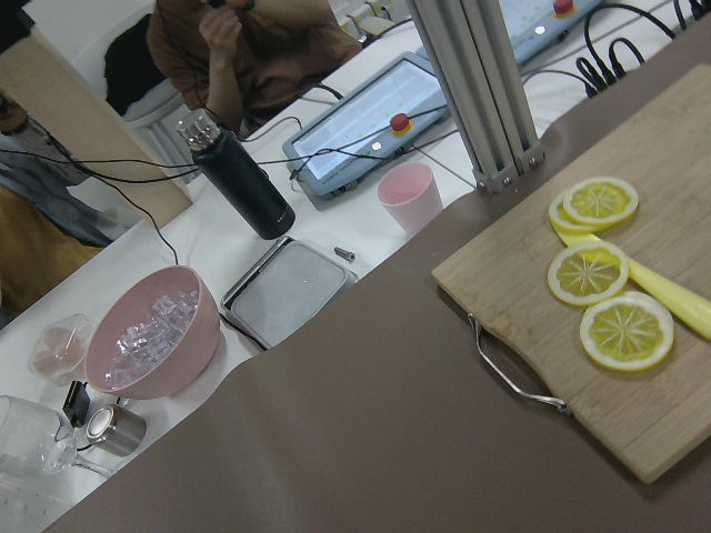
Say which is more distant from the camera: pixel (x=451, y=500) or pixel (x=503, y=200).
pixel (x=503, y=200)
which one closer to camera, pixel (x=20, y=38) or pixel (x=643, y=106)?
pixel (x=643, y=106)
Can you tell how far pixel (x=432, y=513) is from the camera? (in millimeters)
366
What's the range from the camera to pixel (x=474, y=333)? (in millimeters)
428
For this image, determine the depth of pixel (x=572, y=71). (in millimeters)
736
What's the 3D distance pixel (x=20, y=38) to pixel (x=451, y=500)? (in millimeters)
892
